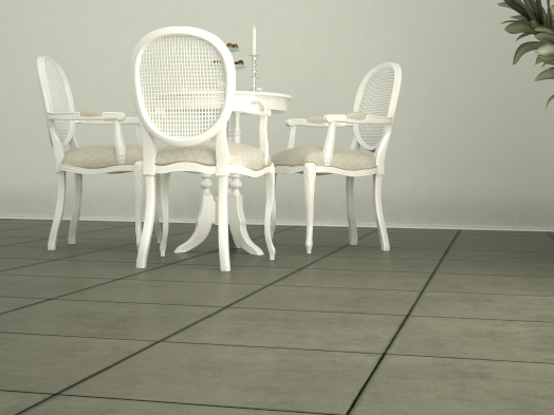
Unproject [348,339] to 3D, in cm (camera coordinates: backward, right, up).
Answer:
(-254, 19, -35)

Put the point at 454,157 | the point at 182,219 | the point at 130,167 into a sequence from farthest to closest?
the point at 182,219, the point at 454,157, the point at 130,167

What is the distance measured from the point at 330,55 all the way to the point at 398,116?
27.9 inches

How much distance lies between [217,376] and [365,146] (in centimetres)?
347

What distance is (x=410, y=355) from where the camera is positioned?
234 centimetres

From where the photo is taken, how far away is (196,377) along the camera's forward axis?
2076 mm

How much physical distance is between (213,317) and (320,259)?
184 centimetres

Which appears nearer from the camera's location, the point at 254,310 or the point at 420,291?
the point at 254,310

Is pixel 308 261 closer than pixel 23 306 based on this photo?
No

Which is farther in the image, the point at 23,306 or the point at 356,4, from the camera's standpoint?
the point at 356,4

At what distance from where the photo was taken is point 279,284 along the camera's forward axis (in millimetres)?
3670

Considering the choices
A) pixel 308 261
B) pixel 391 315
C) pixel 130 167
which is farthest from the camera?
pixel 130 167

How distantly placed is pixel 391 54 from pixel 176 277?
147 inches

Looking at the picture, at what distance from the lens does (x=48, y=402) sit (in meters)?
1.85

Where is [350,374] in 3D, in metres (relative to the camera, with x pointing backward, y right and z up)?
(-2.12, 0.16, -0.36)

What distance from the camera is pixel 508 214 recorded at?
692 centimetres

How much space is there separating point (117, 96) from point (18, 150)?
0.99 meters

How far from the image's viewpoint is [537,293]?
3.50m

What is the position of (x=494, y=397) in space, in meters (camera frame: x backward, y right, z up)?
(-1.93, 0.43, -0.38)

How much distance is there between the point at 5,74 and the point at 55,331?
565 centimetres

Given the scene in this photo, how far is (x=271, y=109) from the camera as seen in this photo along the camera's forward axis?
15.6 feet

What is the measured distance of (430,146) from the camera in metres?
7.02

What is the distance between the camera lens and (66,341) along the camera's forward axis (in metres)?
2.47
